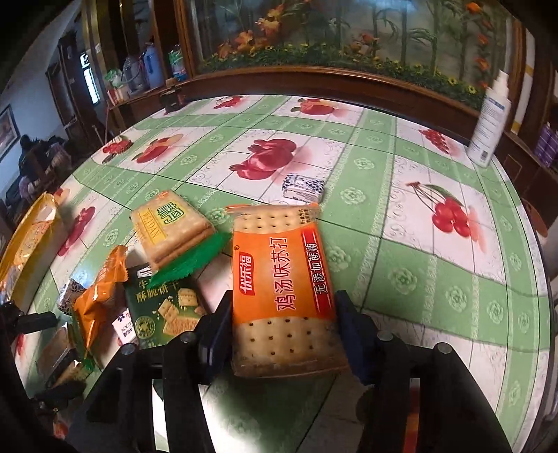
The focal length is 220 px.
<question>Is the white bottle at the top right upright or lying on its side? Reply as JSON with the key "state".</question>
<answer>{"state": "upright"}</answer>
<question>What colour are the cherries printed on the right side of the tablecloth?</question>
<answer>The printed cherries are red.</answer>
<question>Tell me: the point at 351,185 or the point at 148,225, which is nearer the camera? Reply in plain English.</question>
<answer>Of the two, the point at 351,185 and the point at 148,225, the one nearest the camera is the point at 148,225.</answer>
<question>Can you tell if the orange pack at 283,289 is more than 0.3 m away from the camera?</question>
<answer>no</answer>
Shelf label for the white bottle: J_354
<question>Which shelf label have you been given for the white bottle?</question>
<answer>The shelf label for the white bottle is J_354.</answer>
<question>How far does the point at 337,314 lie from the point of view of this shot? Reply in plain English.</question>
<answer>The distance between the camera and the point at 337,314 comes out to 0.104 m.</answer>
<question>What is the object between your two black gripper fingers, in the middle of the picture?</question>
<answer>A pack of crackers</answer>
